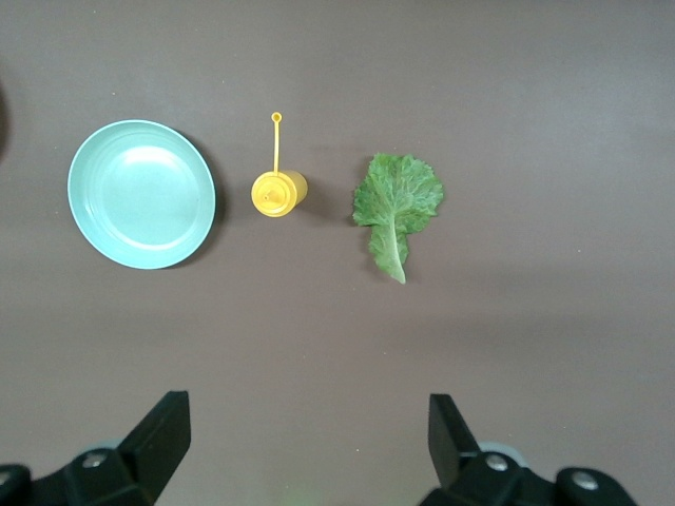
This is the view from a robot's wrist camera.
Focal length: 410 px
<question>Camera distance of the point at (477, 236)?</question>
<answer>57.4 cm</answer>
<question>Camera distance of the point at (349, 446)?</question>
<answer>64.1 cm</answer>
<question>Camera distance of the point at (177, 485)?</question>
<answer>65.8 cm</answer>
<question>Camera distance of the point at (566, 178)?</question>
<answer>55.7 cm</answer>
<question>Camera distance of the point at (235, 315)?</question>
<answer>60.0 cm</answer>
